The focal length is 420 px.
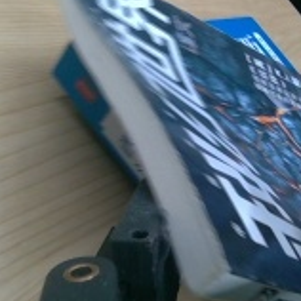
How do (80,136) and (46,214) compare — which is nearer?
(46,214)

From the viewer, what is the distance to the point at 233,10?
16.10 inches

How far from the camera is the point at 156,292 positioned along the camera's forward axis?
0.073m

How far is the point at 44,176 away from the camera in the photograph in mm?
190

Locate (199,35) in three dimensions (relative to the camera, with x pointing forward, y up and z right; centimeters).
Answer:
(21.8, 6.0, 2.6)

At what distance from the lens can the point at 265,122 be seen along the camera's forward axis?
20.3cm

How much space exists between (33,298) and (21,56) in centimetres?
12.3

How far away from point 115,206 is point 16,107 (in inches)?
2.51

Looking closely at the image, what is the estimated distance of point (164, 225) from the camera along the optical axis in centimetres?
8.4

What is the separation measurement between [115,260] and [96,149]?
0.143 m

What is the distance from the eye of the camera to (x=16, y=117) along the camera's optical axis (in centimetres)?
20.1

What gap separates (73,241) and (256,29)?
0.205 meters

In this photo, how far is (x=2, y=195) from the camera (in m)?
0.175

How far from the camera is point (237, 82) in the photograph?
21.3 centimetres

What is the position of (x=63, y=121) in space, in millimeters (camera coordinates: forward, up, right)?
(214, 14, -41)

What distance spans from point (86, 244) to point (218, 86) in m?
0.093

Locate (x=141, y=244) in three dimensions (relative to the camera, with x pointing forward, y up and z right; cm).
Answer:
(7.2, -1.6, -0.1)

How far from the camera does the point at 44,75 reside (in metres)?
0.225

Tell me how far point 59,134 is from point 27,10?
0.082 metres
